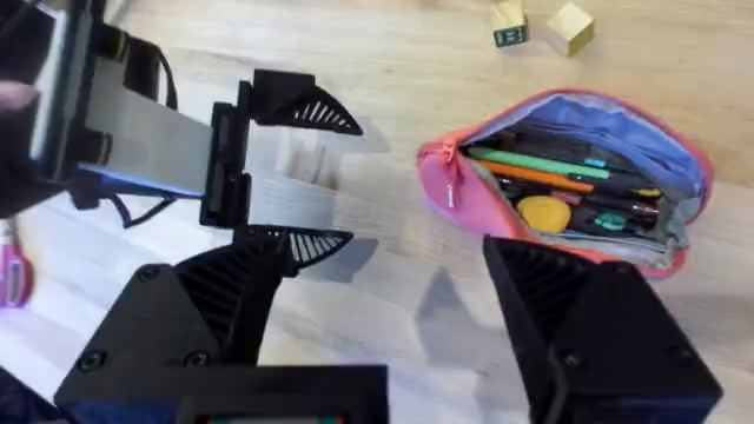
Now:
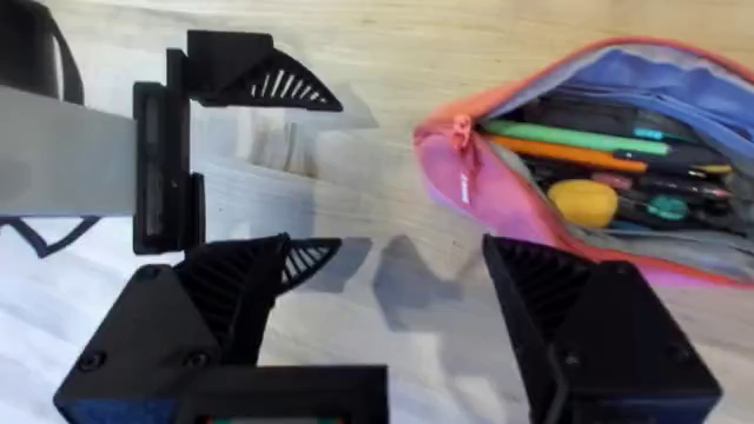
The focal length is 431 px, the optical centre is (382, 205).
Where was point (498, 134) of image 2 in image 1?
[481, 158]
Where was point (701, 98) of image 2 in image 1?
[629, 136]
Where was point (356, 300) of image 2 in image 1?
[363, 290]
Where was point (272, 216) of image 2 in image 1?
[299, 218]
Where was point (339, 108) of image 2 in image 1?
[361, 133]
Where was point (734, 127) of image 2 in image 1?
[658, 160]
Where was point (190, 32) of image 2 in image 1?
[256, 70]
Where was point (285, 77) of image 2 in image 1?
[321, 106]
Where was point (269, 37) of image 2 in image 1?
[312, 77]
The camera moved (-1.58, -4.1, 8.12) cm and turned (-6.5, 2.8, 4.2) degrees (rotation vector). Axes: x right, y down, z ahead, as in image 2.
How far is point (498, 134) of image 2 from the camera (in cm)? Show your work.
Match in image 1: (481, 158)
Lens distortion: small
Without the rotation = (481, 158) rotated by (6.5, -2.8, -4.2) degrees = (455, 102)
Disparity in x = 455 - 498 = -43 px
Pixels from centre = 455 - 382 = 73 px
Depth = (focal length × move right - pixels from centre × move ahead) / disparity = (431 × (-1.58) - 73 × 8.12) / (-43) = (-680.98 - 592.76) / (-43) = -1273.74 / (-43) = 29.6 cm
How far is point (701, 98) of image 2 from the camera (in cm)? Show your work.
Match in image 1: (629, 136)
Lens distortion: small
Without the rotation = (629, 136) rotated by (6.5, -2.8, -4.2) degrees = (601, 70)
Disparity in x = 601 - 701 = -100 px
Pixels from centre = 601 - 382 = 219 px
Depth = (focal length × move right - pixels from centre × move ahead) / disparity = (431 × (-1.58) - 219 × 8.12) / (-100) = (-680.98 - 1778.28) / (-100) = -2459.26 / (-100) = 24.6 cm
